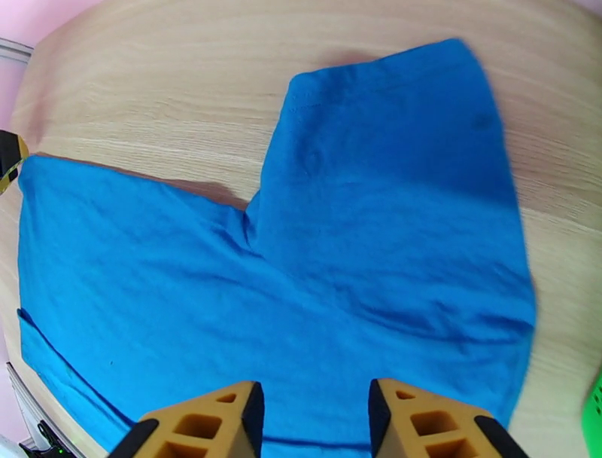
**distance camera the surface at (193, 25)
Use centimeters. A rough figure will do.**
approximately 20 cm

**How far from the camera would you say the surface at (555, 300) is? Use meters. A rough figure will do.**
approximately 0.14 m

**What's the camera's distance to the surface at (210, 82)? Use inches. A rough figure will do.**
approximately 8 in

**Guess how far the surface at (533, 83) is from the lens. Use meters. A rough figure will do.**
approximately 0.14 m

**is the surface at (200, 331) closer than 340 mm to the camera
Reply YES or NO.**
YES

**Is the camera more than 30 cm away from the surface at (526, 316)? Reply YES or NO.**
NO

